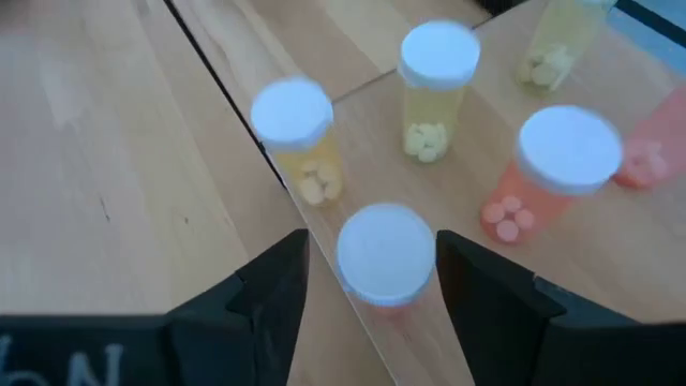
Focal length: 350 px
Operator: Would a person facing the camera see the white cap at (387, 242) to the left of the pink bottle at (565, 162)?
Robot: No.
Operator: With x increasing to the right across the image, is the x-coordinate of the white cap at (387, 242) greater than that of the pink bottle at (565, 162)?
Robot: No.
